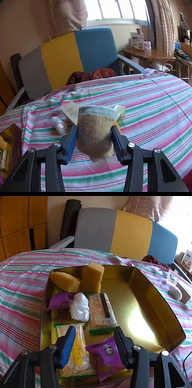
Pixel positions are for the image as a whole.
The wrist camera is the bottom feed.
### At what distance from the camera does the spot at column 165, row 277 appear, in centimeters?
About 41.0cm.

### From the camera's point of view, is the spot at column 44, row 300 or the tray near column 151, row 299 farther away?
The tray near column 151, row 299.

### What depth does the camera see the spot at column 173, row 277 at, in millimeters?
About 433mm.

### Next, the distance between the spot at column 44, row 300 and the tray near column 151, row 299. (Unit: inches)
About 10.9in.

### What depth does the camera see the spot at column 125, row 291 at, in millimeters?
About 297mm.

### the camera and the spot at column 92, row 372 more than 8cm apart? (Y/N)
Y.

